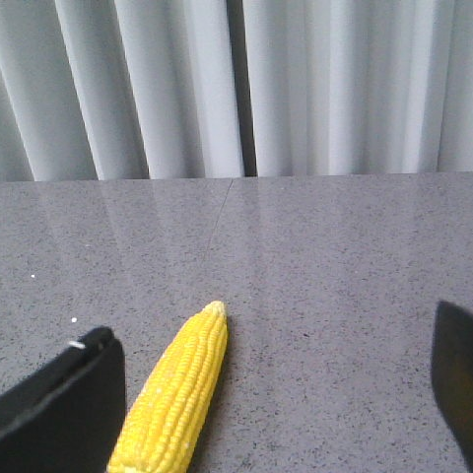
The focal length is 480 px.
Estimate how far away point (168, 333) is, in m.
0.464
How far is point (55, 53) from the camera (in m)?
0.735
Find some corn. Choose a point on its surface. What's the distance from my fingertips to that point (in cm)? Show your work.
Where the fingertips would meet: at (284, 358), depth ≈ 11.7 cm
Corn: at (164, 421), depth ≈ 32.0 cm
Forward = object depth − fingertip depth = 32.0 − 11.7 = 20.3 cm
Right of the fingertips ≈ -7.4 cm
Down from the fingertips ≈ 9.7 cm
Distance = √(forward² + right² + down²) = √(20.3² + (-7.4)² + 9.7²) = 23.7 cm
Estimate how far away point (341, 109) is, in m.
0.724
